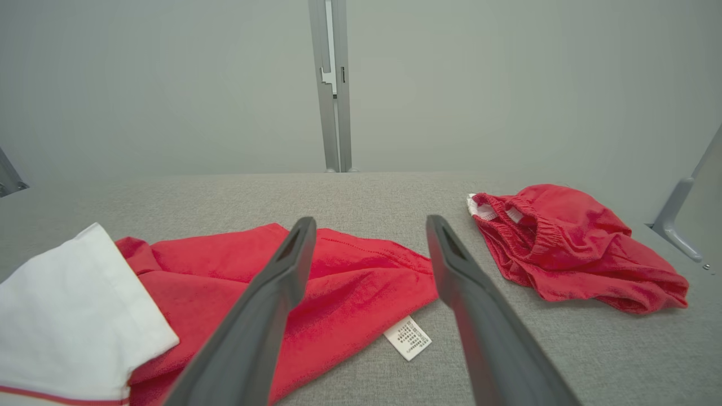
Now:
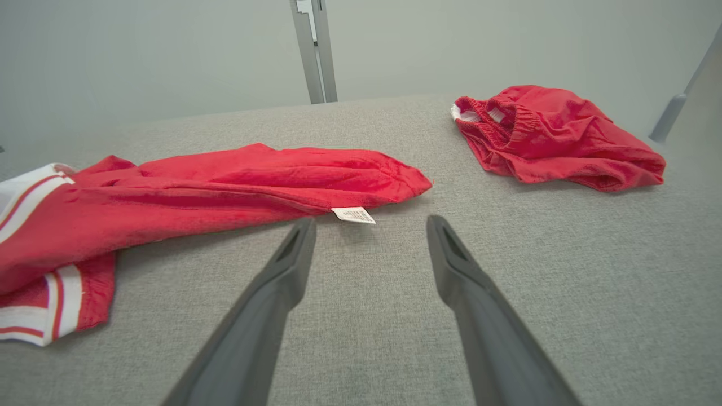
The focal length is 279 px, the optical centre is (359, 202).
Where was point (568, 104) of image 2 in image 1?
[588, 213]
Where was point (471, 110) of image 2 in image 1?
[488, 205]
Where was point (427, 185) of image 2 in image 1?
hidden
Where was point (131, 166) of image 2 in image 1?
[144, 245]
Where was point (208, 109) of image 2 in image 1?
[226, 160]
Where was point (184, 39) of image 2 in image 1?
[212, 97]
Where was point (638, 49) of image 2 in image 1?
[646, 133]
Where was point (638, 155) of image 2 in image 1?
[661, 277]
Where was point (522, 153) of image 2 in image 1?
[542, 264]
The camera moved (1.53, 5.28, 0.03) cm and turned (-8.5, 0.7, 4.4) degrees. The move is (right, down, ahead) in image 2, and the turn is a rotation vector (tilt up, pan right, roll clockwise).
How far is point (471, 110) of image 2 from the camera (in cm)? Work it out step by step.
Same point in image 1: (488, 205)
Lens distortion: small
With the camera's turn undone = (488, 205) rotated by (8.5, -0.7, -4.4) degrees = (484, 154)
Shift in y = 154 - 110 = 44 px
Pixels from centre = 154 - 202 = -48 px
Depth = (focal length * move down - pixels from centre * move ahead) / shift = (279 * 5.28 - (-48) * 0.03) / 44 = (1473.12 - (-1.44)) / 44 = 1474.56 / 44 = 33.5 cm
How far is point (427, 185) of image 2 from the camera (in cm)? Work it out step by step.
Same point in image 1: hidden, so can't triangulate
Depth: about 24.6 cm
